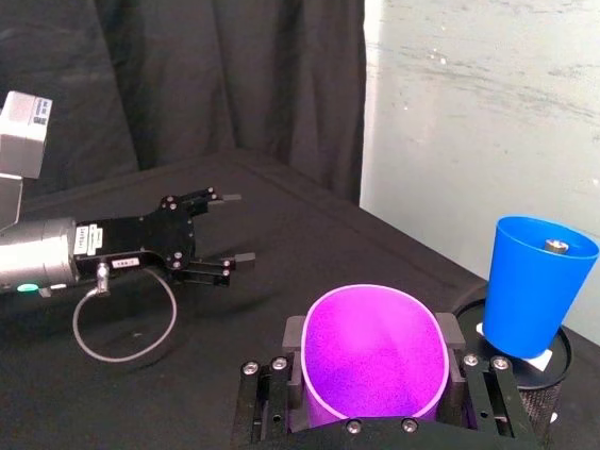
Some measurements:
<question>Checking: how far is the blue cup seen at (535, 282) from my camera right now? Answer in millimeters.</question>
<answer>Roughly 254 mm</answer>
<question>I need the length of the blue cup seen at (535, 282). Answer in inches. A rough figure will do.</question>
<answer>Roughly 4 in</answer>
